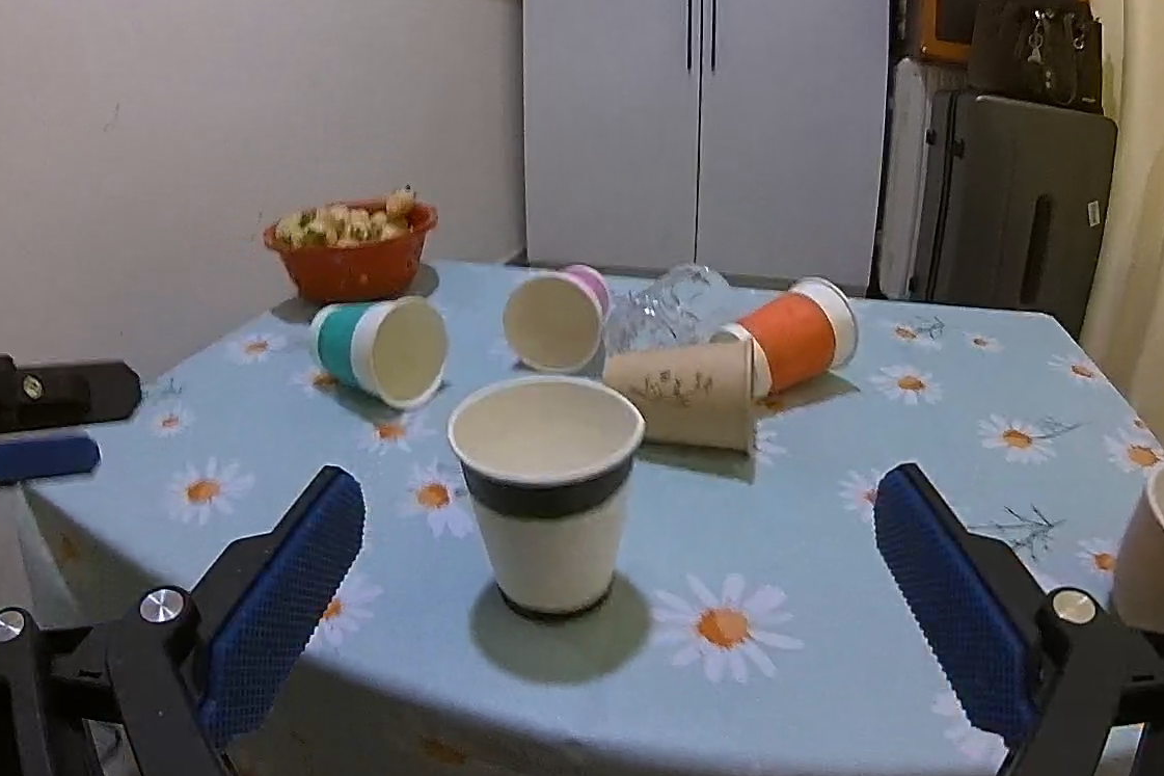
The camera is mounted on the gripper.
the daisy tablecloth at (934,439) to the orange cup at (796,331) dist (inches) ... 5
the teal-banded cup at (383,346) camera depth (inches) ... 16
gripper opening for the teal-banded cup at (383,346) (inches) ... 3
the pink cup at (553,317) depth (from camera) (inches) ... 19
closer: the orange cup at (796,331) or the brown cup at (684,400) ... brown cup
